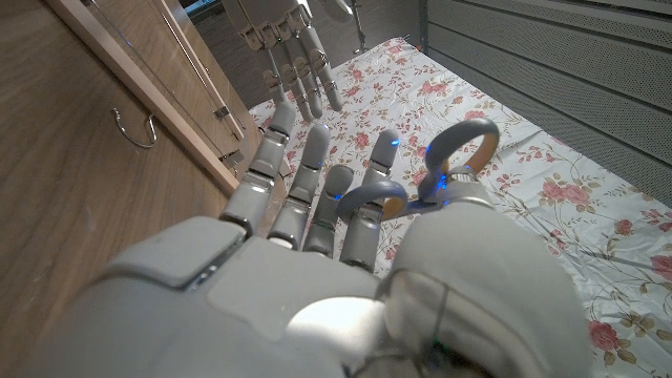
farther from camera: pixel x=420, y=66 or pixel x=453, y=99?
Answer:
pixel x=420, y=66
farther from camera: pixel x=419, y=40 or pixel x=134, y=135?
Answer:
pixel x=419, y=40
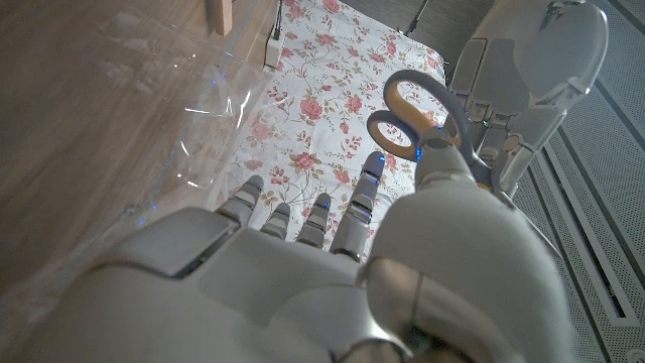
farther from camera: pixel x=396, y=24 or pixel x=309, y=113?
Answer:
pixel x=396, y=24
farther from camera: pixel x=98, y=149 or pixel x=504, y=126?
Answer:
pixel x=504, y=126
